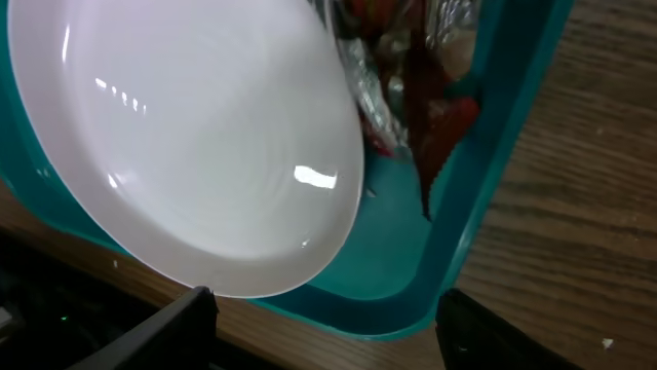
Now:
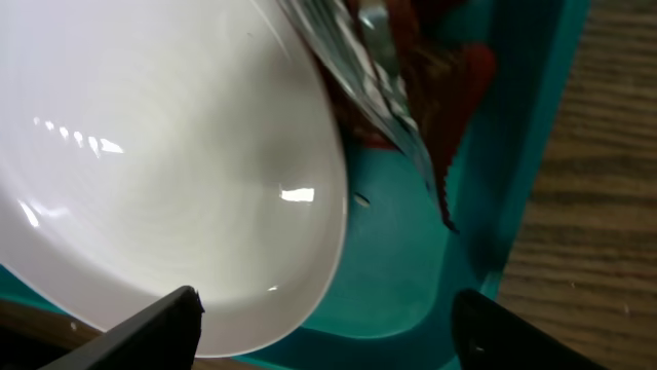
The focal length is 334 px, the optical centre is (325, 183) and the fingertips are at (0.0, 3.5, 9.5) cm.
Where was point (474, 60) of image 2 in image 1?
[463, 108]
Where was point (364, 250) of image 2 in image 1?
[368, 230]
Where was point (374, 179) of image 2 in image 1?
[382, 179]
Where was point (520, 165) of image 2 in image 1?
[485, 183]
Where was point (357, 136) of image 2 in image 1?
[375, 146]
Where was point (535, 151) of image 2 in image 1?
[496, 172]
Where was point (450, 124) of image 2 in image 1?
[439, 150]
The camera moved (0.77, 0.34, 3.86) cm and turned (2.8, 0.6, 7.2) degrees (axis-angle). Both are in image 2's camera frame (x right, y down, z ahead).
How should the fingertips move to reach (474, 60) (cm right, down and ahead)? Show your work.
Match in image 1: (463, 108)
Lens distortion: small
With the camera's turn undone = (463, 108) rotated by (-2.8, -0.6, -7.2) degrees = (448, 109)
Disparity in y = 109 - 60 = 49 px
Pixels from centre = 109 - 183 = -74 px
Depth = (focal length × move down - pixels from centre × move ahead) / disparity = (334 × 0.34 - (-74) × 3.86) / 49 = (113.56 - (-285.64)) / 49 = 399.2 / 49 = 8.1 cm
Right of the camera = (x - centre x) × depth / focal length = (474 - 325) × 8.1 / 334 = 3.6 cm
Down from the camera = (y - centre y) × depth / focal length = (60 - 183) × 8.1 / 334 = -3.0 cm
Offset = (right, down, depth) - fingertips = (3.6, -3.0, 8.1) - (0.0, 3.5, 9.5) = (3.6, -6.5, -1.4) cm
Between the fingers? no
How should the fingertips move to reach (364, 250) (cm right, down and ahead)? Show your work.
Match in image 1: (368, 230)
Lens distortion: small
With the camera's turn undone = (368, 230) rotated by (-2.8, -0.6, -7.2) degrees = (371, 241)
Disparity in y = 241 - 250 = -9 px, too small to triangulate
Estimated depth ≈ 13.1 cm
Right of the camera = (x - centre x) × depth / focal length = (364 - 325) × 13.1 / 334 = 1.5 cm
Down from the camera = (y - centre y) × depth / focal length = (250 - 183) × 13.1 / 334 = 2.6 cm
Offset = (right, down, depth) - fingertips = (1.5, 2.6, 13.1) - (0.0, 3.5, 9.5) = (1.5, -0.9, 3.6) cm
Between the fingers? no
